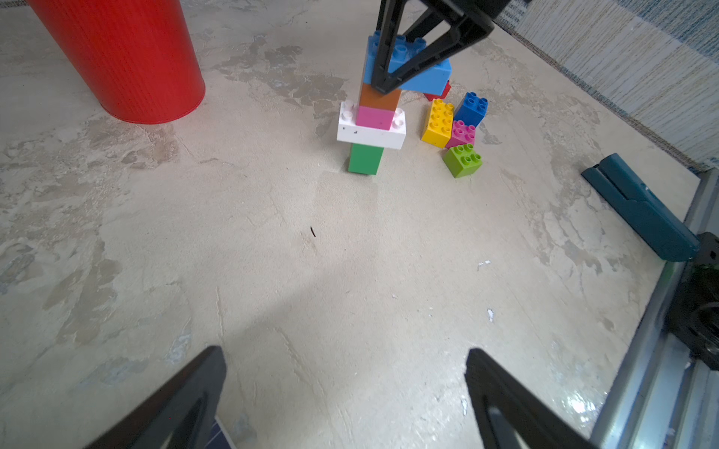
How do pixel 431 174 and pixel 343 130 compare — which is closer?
pixel 343 130

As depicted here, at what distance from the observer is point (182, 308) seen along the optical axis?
19.6 centimetres

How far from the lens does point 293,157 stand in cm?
28.2

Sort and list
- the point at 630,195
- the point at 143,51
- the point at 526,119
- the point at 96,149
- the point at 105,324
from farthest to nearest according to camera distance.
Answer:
the point at 526,119 > the point at 630,195 > the point at 96,149 > the point at 143,51 > the point at 105,324

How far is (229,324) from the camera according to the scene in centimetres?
19.7

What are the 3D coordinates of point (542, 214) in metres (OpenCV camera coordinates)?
(0.244, -0.004, 0.319)

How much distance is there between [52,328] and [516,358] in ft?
1.204

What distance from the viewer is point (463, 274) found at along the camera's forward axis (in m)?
0.256

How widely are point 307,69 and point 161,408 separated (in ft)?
1.252

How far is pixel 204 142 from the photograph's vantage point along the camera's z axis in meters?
0.271

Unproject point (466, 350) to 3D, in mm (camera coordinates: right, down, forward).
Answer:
(103, 109, 221)

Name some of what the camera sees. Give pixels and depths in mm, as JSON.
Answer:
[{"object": "green brick", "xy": [365, 157], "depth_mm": 265}]

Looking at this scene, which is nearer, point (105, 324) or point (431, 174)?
point (105, 324)

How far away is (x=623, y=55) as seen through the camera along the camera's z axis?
48.2 centimetres

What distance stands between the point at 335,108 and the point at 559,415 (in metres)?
0.371

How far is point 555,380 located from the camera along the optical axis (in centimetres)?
22.4

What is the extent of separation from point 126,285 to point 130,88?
6.84 inches

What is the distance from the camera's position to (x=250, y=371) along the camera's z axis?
0.608 ft
